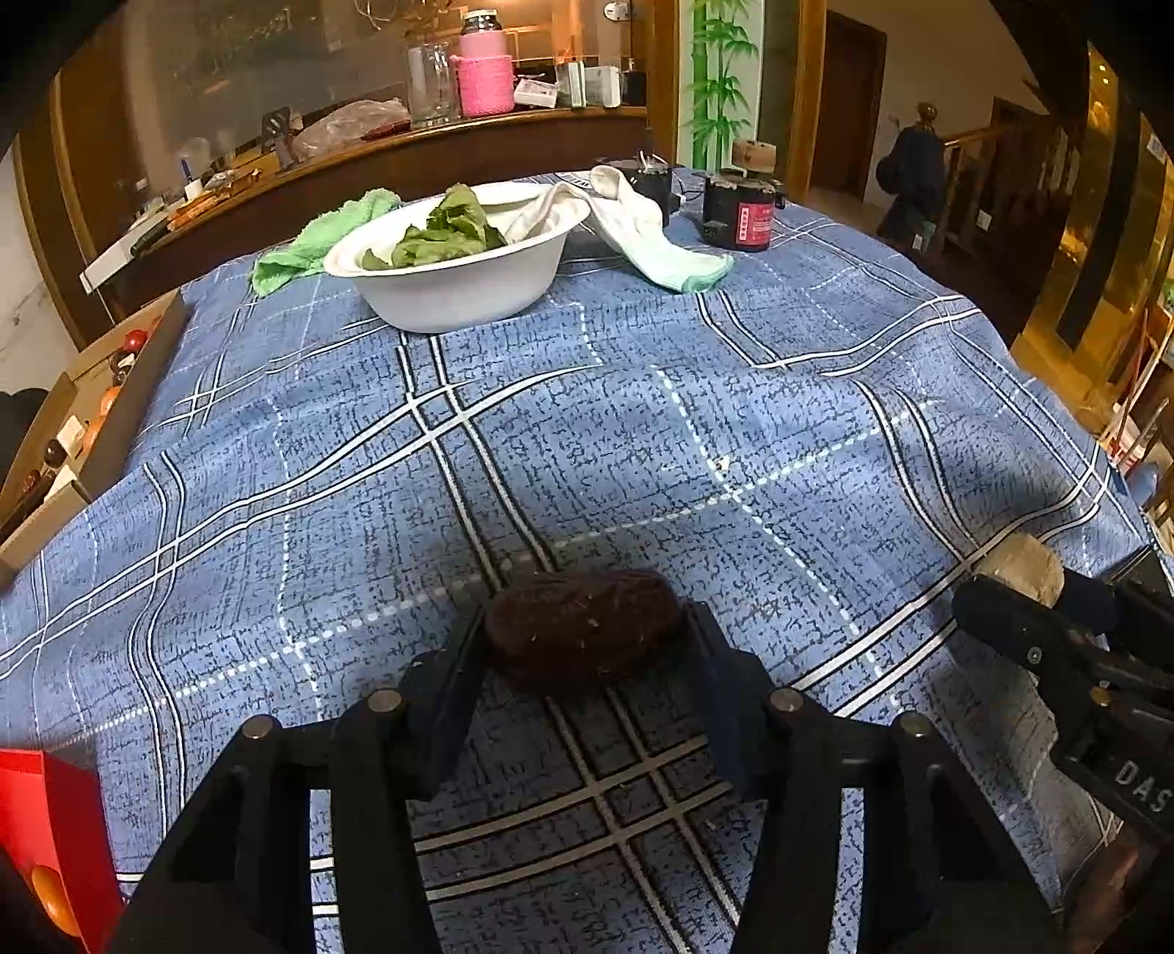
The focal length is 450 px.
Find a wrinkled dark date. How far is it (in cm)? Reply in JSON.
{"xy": [560, 634], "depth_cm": 9.8}
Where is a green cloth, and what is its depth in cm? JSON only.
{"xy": [295, 260], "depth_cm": 29.9}
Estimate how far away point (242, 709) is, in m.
0.103
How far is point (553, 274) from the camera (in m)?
0.227
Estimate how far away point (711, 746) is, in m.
0.080
